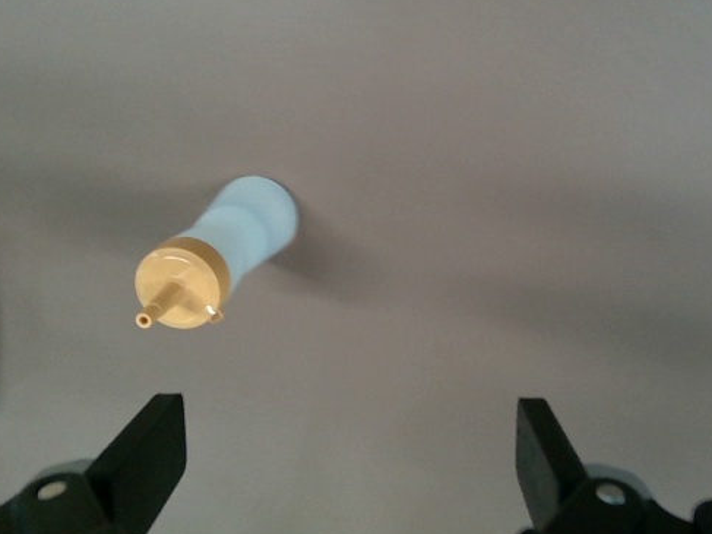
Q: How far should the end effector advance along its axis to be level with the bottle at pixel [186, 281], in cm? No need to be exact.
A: 17cm
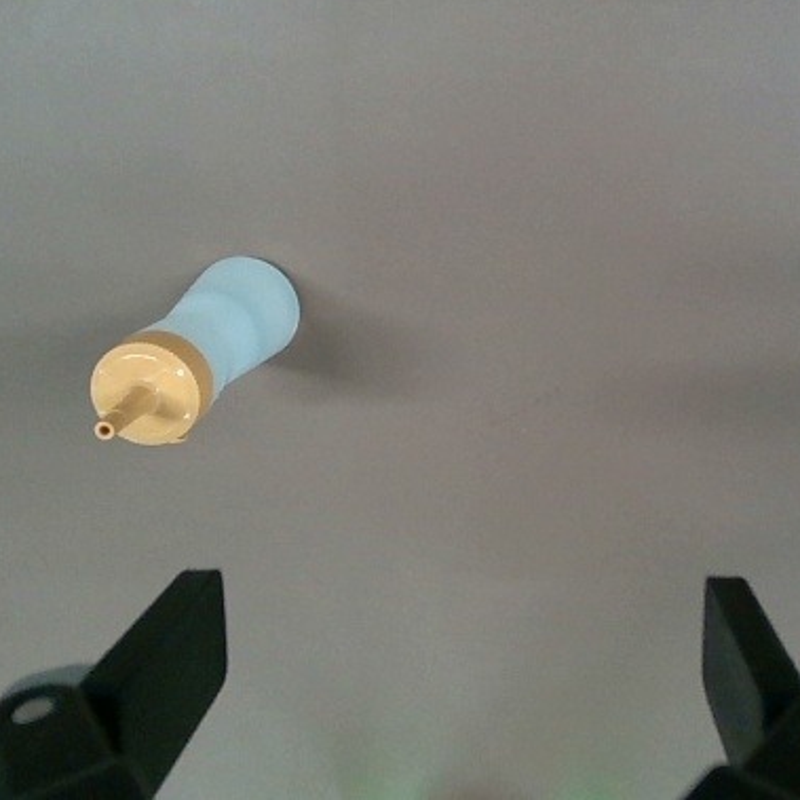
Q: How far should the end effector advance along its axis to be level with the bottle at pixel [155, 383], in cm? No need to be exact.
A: 22cm
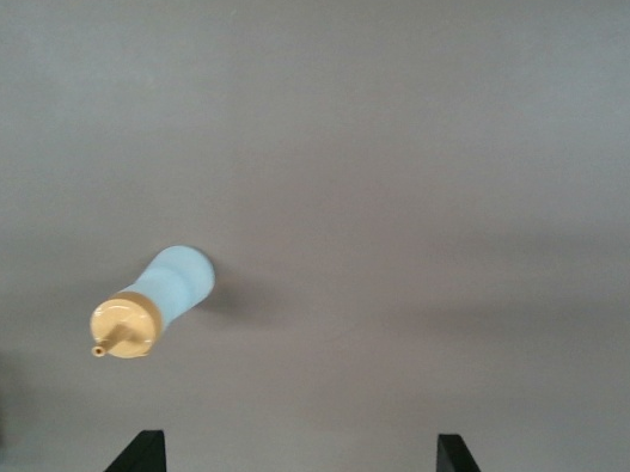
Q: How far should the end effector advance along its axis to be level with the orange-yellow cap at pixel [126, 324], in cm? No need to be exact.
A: 21cm
